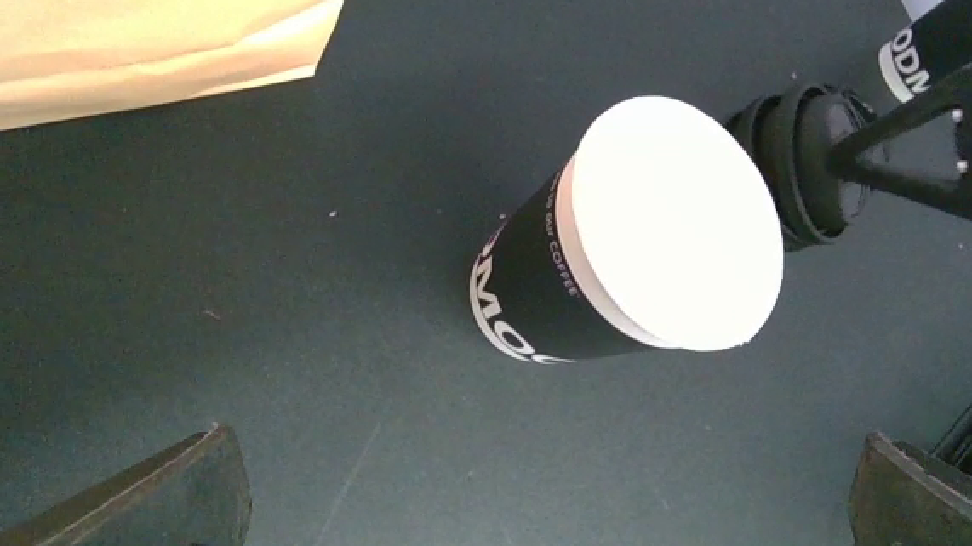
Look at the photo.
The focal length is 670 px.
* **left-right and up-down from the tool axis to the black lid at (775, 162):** right 0.11 m and down 0.04 m
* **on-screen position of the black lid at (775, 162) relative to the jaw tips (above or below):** above
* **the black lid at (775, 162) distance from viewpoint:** 0.34 m
